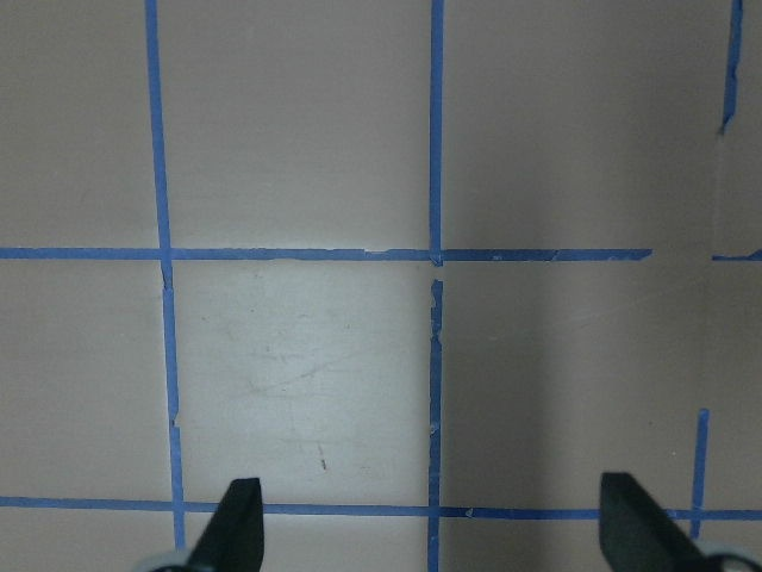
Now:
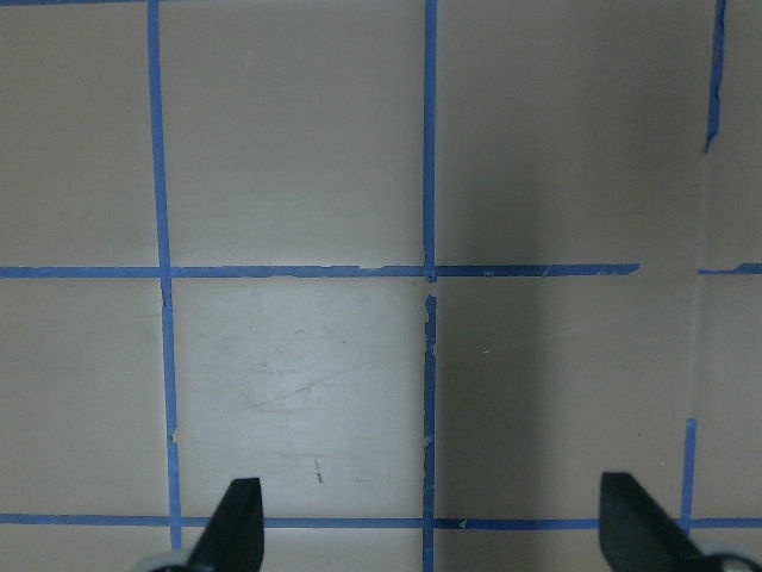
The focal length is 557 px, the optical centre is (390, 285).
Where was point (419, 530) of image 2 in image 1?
[424, 519]
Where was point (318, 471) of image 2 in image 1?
[322, 457]
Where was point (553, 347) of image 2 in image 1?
[562, 333]
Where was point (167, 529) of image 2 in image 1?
[170, 514]
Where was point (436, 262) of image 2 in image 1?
[442, 246]
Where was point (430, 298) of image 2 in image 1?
[436, 283]
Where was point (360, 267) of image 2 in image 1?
[364, 250]
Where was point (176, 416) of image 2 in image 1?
[178, 401]
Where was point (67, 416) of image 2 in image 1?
[67, 400]
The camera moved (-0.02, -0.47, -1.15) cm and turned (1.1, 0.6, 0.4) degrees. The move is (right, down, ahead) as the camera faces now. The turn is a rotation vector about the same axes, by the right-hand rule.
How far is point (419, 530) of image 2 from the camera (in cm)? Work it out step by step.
In image 1: (424, 519)
Lens distortion: small
Corrected for the turn = (424, 519) rotated by (-1.1, -0.6, -0.4) degrees = (420, 531)
Parallax in x = 420 − 419 = 1 px, too small to triangulate
Depth ≈ 53.1 cm
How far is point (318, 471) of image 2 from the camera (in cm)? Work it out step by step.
In image 1: (322, 457)
Lens distortion: small
Corrected for the turn = (322, 457) rotated by (-1.1, -0.6, -0.4) degrees = (317, 470)
Parallax in x = 317 − 318 = -1 px, too small to triangulate
Depth ≈ 52.5 cm
